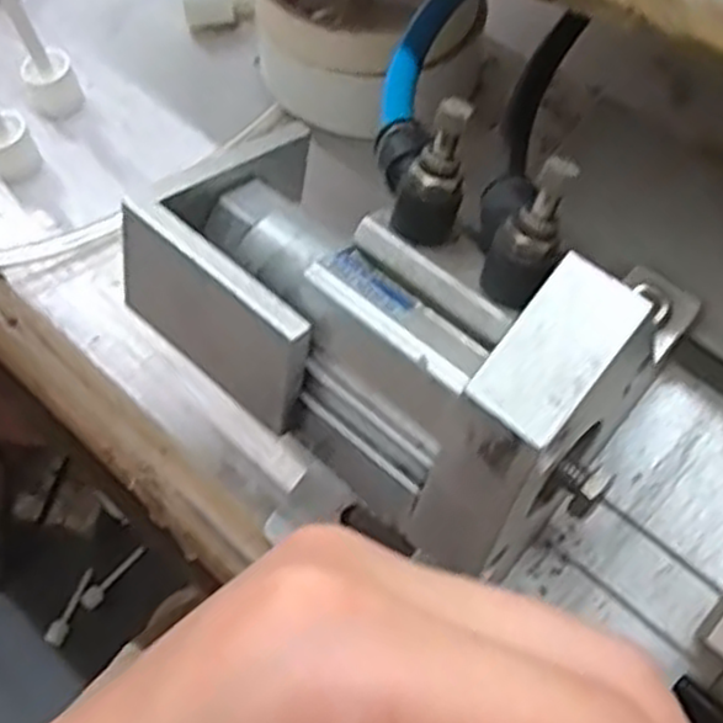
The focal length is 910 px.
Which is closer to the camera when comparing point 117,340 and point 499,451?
point 499,451

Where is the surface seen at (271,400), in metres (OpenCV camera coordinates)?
(-0.021, 0.009, 0.217)

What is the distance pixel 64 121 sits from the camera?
37.1 cm

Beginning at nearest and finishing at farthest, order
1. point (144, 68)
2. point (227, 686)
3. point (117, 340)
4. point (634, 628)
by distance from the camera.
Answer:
point (227, 686) → point (634, 628) → point (117, 340) → point (144, 68)

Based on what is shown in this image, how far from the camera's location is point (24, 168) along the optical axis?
35.3 cm

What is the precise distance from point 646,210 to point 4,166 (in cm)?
24.1

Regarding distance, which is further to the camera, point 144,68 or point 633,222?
point 144,68

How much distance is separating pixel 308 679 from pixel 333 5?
1.084ft

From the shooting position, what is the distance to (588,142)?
0.842 ft

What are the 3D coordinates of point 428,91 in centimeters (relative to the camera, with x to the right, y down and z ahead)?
(2.4, -9.6, 31.8)

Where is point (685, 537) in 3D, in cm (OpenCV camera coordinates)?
(8.1, 4.4, 22.7)

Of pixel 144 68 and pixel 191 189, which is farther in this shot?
pixel 144 68

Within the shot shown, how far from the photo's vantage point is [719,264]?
24.2cm

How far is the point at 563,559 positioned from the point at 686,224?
0.320ft

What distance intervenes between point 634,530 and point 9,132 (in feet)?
0.857

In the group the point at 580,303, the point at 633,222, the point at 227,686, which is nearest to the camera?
the point at 227,686

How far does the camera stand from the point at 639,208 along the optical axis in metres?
0.250

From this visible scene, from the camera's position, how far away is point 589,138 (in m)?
0.257

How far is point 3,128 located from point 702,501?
0.899 feet

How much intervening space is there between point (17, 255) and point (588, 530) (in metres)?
0.219

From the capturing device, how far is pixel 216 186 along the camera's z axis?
0.783 ft

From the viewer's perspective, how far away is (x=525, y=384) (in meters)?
0.178

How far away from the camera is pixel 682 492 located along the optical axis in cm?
22.9
